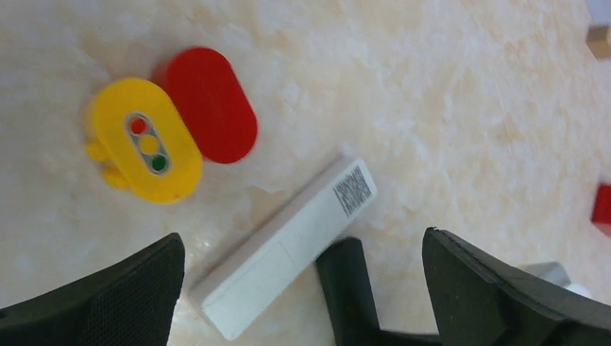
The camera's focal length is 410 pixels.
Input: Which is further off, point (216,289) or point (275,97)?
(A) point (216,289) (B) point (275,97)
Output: (B) point (275,97)
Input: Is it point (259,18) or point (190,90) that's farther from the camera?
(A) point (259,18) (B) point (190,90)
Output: (A) point (259,18)
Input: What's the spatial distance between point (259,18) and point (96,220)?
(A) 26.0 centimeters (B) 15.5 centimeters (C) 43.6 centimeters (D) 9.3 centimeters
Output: (B) 15.5 centimeters
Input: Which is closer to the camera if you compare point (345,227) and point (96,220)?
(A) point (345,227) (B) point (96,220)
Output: (B) point (96,220)
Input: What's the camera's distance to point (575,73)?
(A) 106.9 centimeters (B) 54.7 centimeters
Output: (B) 54.7 centimeters
